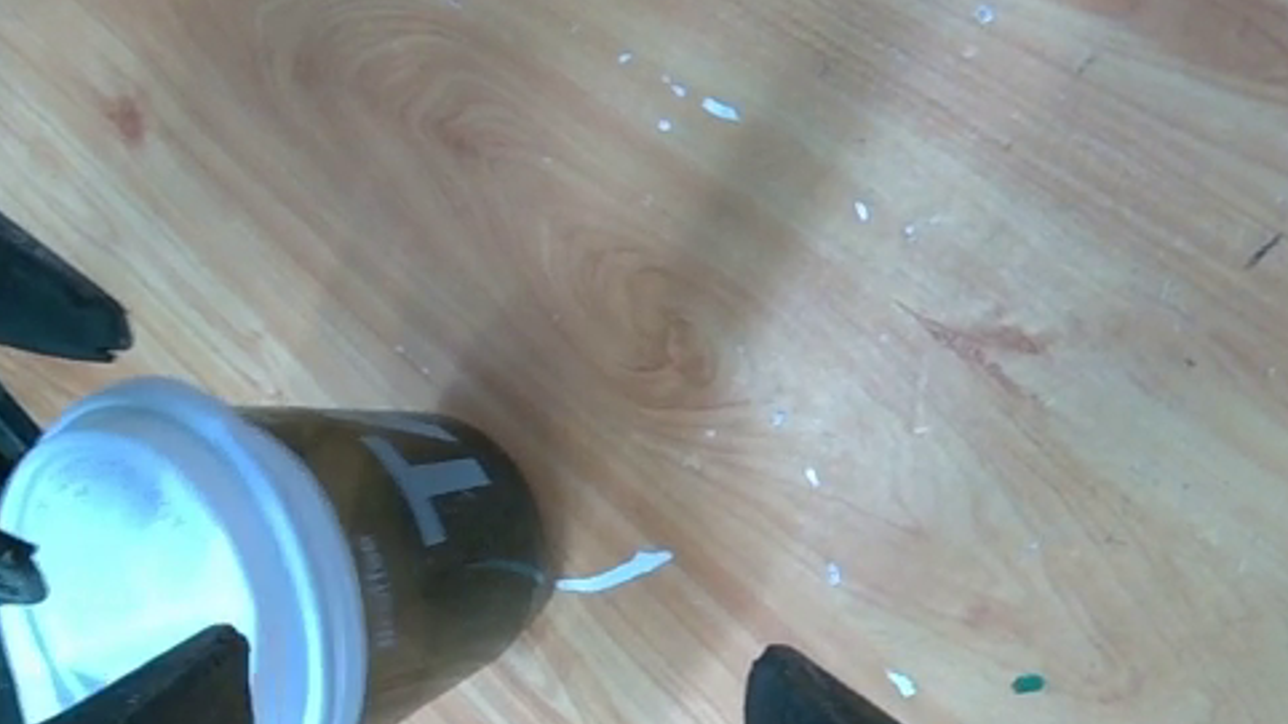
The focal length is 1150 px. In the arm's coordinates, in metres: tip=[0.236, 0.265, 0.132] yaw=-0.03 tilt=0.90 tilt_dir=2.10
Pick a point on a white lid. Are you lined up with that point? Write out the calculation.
White lid: pixel (172, 511)
Spot straight below the gripper: (820, 533)
Gap right in the image ≈ -0.078 m
Gap up in the image ≈ 0.012 m
Image right, in the arm's axes = (cos(yaw), sin(yaw)) = (cos(-0.03), sin(-0.03)) = (1.000, -0.030)
Image up, in the arm's axes = (-sin(yaw), cos(yaw)) = (0.030, 1.000)
Move = gap right * image right + gap up * image up = -0.078 * (1.000, -0.030) + 0.012 * (0.030, 1.000) = (-0.078, 0.014) m
Target = tip + move = (0.236, 0.265) + (-0.078, 0.014) = (0.158, 0.279) m
Distance to move = sqrt((-0.078)^2 + 0.014^2) = 0.079 m
Lined up (within 0.02 m)? 0.079 >= 0.02, so no
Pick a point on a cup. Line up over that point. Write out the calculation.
Cup: pixel (330, 530)
Spot straight below the gripper: (820, 533)
Gap right in the image ≈ -0.057 m
Gap up in the image ≈ 0.008 m
Image right, in the arm's axes = (cos(yaw), sin(yaw)) = (cos(-0.03), sin(-0.03)) = (1.000, -0.030)
Image up, in the arm's axes = (-sin(yaw), cos(yaw)) = (0.030, 1.000)
Move = gap right * image right + gap up * image up = -0.057 * (1.000, -0.030) + 0.008 * (0.030, 1.000) = (-0.057, 0.010) m
Target = tip + move = (0.236, 0.265) + (-0.057, 0.010) = (0.179, 0.275) m
Distance to move = sqrt((-0.057)^2 + 0.010^2) = 0.058 m
Lined up before moving (within 0.02 m)? 0.058 >= 0.02, so no
